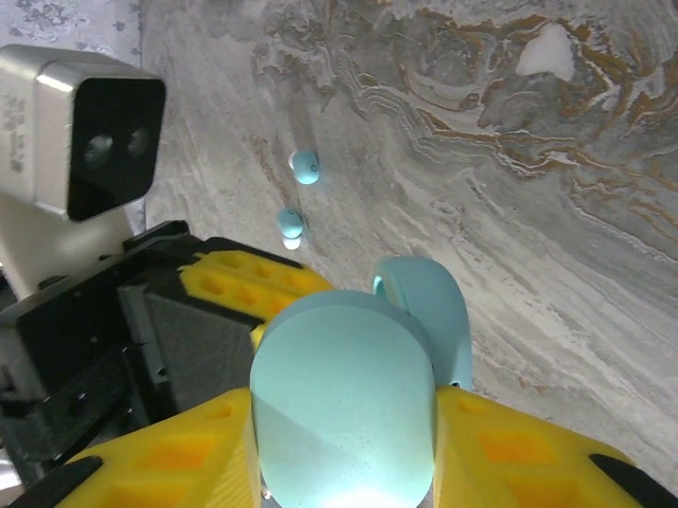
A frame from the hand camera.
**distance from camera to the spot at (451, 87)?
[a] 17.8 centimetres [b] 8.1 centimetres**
a

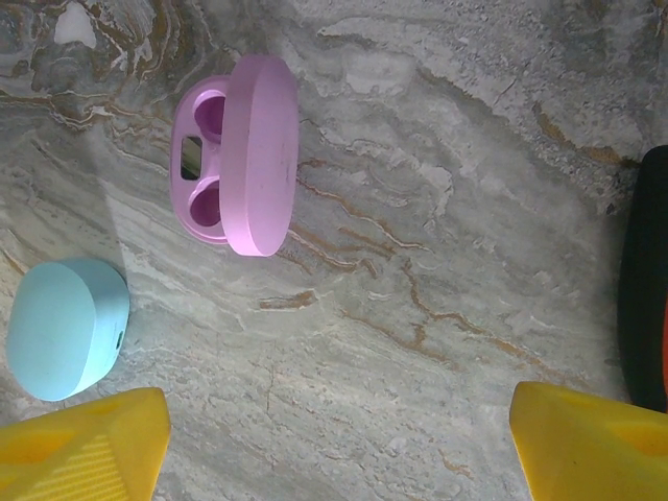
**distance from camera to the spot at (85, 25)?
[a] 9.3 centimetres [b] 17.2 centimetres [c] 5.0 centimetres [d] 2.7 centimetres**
b

